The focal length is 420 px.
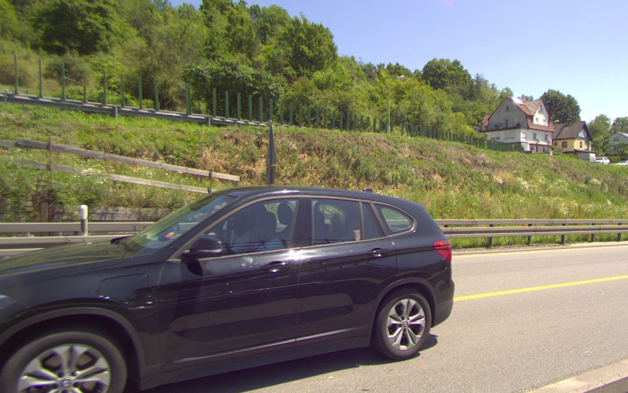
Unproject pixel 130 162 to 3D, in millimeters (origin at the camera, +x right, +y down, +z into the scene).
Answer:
(-5477, -981, 13132)

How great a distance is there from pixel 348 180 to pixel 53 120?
11476mm

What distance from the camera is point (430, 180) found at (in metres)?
22.2

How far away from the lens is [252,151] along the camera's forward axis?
57.1 feet

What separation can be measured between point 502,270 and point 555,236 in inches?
357

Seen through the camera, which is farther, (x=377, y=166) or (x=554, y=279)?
(x=377, y=166)

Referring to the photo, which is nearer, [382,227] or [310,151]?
[382,227]

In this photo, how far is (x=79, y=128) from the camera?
1506cm

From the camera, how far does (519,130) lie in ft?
247

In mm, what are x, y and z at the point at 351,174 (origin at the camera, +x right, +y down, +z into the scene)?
(1810, -997, 19669)

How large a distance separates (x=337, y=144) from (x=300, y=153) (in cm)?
210

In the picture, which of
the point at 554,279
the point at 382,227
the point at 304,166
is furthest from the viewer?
the point at 304,166

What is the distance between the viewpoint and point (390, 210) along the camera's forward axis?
417 centimetres

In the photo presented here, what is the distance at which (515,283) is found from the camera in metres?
7.18

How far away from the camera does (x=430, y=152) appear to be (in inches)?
996

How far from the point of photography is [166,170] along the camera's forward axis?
13760 millimetres

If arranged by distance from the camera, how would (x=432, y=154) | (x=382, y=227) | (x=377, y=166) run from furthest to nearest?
(x=432, y=154), (x=377, y=166), (x=382, y=227)

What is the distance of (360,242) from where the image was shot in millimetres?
4094

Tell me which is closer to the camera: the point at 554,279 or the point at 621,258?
the point at 554,279

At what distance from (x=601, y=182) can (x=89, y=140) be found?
1547 inches

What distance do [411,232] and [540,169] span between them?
3412 cm

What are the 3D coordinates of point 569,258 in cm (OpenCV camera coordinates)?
(682, 158, 1050)

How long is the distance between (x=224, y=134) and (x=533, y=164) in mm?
27881
